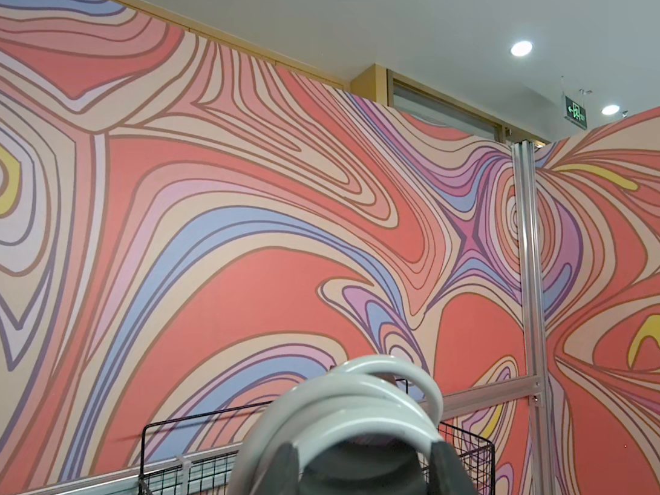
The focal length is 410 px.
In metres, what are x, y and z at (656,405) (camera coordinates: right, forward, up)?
(0.579, 0.682, -0.262)

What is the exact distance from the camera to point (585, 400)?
0.78m

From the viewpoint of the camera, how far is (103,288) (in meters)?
0.45

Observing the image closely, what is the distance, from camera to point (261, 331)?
21.65 inches

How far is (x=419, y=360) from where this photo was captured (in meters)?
0.70

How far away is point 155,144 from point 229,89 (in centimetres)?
13.0

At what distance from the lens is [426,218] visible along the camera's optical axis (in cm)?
75.4

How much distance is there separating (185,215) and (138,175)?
0.07m

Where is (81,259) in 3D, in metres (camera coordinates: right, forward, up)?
(-0.256, 0.442, -0.011)

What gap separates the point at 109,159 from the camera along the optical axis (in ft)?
1.53

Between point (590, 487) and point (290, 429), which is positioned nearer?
point (290, 429)

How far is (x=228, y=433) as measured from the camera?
51.0 cm

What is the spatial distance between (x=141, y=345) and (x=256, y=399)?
0.510ft

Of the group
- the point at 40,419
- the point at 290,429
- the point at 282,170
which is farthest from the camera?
the point at 282,170

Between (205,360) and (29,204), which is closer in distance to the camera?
(29,204)

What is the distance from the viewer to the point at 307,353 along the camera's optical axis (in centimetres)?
58.4

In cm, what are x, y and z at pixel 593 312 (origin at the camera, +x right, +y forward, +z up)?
(52.9, 77.9, -12.2)

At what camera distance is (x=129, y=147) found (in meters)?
0.48

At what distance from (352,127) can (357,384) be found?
2.016ft

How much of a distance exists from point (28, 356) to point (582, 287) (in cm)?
89.3

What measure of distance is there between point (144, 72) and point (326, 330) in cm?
39.5

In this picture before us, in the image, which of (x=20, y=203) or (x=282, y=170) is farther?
(x=282, y=170)

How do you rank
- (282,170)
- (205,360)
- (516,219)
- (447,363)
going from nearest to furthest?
(205,360)
(282,170)
(447,363)
(516,219)
